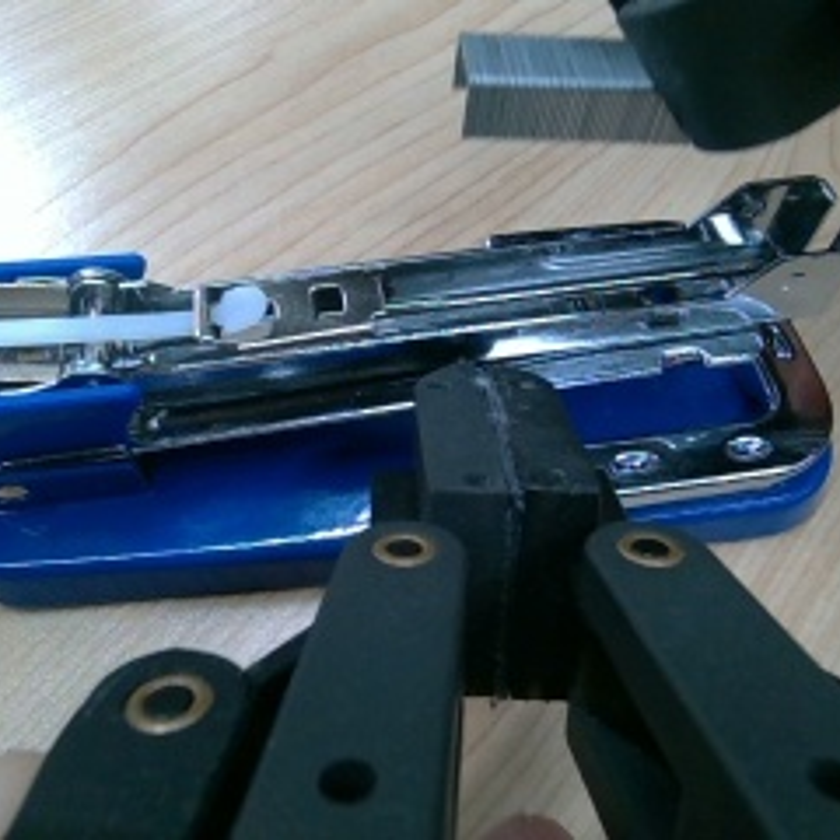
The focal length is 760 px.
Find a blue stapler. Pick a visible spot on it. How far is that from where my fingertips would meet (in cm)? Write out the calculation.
Where the fingertips would meet: pixel (470, 433), depth ≈ 11.2 cm
Blue stapler: pixel (173, 421), depth ≈ 10.4 cm
Forward = object depth - fingertip depth = 10.4 - 11.2 = -0.8 cm
Right of the fingertips ≈ -4.1 cm
Down from the fingertips ≈ -0.2 cm
Straight-line distance = √(forward² + right² + down²) = √((-0.8)² + (-4.1)² + (-0.2)²) = 4.2 cm
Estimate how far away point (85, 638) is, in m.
0.109
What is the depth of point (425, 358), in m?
0.104
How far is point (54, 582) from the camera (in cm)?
10.6
